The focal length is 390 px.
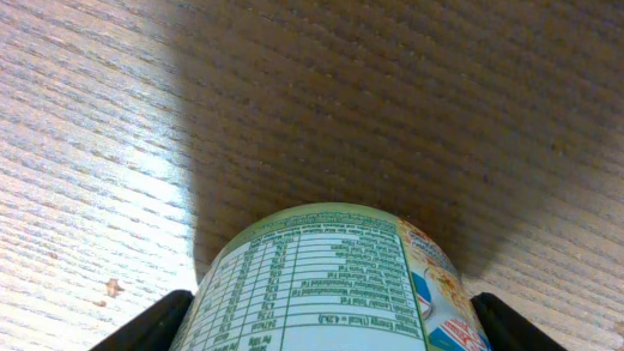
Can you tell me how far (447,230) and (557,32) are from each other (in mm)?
51

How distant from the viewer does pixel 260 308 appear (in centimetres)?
6.4

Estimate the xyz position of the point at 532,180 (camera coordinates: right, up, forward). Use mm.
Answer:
(54, -1, 92)

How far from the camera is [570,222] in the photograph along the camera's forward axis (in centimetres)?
9.7

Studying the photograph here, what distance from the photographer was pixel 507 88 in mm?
83

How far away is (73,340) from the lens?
0.388 ft

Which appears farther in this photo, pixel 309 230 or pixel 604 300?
pixel 604 300

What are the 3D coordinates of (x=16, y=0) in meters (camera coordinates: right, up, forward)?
(-0.060, 0.035, 0.081)

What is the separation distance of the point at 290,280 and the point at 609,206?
8.4cm

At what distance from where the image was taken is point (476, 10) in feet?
0.25

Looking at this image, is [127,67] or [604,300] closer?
[127,67]

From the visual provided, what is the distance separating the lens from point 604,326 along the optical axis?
11.0 centimetres

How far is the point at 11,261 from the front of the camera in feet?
0.35

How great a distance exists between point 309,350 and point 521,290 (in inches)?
3.11

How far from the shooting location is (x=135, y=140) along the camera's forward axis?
0.303 ft

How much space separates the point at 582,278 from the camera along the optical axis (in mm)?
103

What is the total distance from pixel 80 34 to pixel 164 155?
1.18 inches

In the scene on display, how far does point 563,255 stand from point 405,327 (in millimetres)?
67

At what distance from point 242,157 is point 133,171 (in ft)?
0.09

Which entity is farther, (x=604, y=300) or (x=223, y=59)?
(x=604, y=300)

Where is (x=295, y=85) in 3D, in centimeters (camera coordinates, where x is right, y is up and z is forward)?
(-0.4, 2.0, 8.5)
